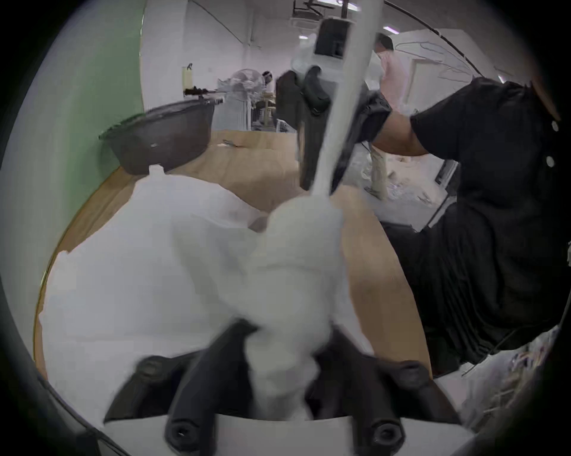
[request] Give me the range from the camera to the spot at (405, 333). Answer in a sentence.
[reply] The distance between the lens and the spot at (405, 333) is 0.152 metres.
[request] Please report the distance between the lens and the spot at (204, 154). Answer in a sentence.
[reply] Along the camera's viewing axis, the spot at (204, 154) is 0.421 metres out.
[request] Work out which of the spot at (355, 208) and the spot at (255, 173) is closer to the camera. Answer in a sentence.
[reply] Of the spot at (355, 208) and the spot at (255, 173), the camera is closer to the spot at (355, 208).
